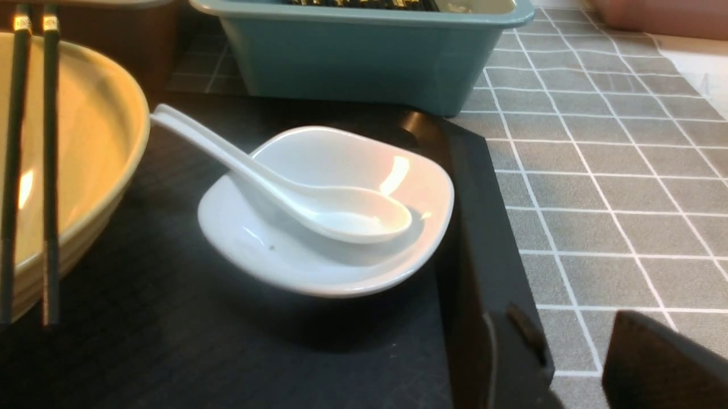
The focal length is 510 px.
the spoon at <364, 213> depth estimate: 30 cm.
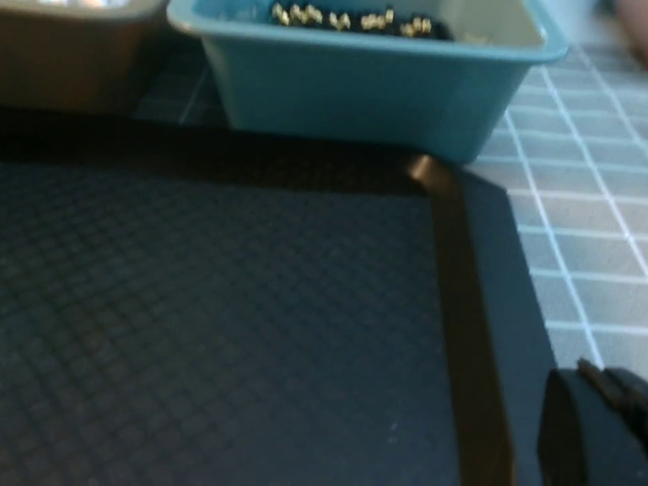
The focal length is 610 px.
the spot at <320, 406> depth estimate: 26 cm.
